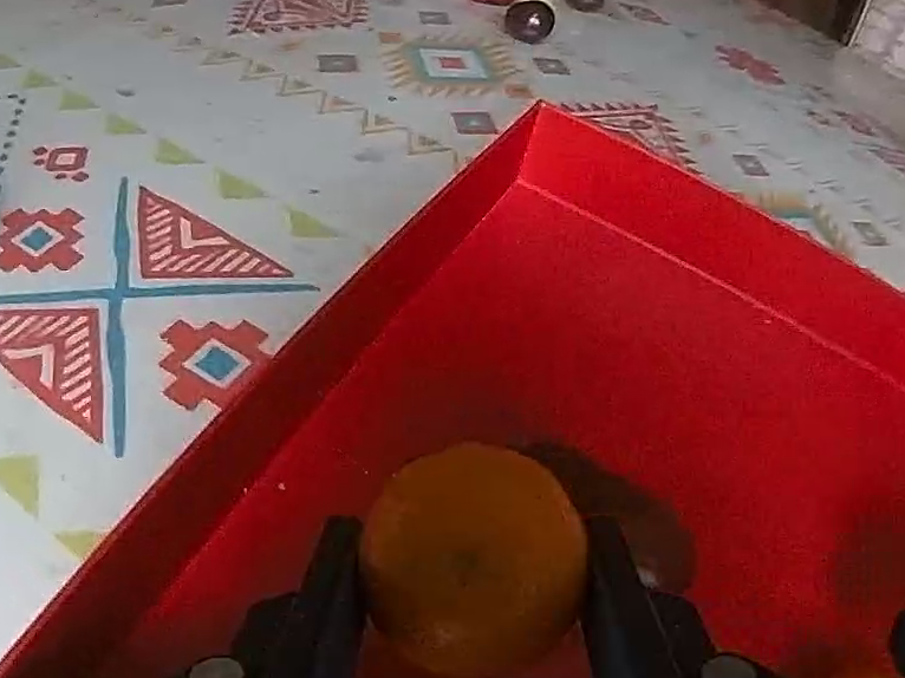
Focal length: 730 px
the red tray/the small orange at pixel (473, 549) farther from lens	the red tray
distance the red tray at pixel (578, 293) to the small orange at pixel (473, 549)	14.2 cm
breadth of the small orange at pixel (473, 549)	3.3 cm
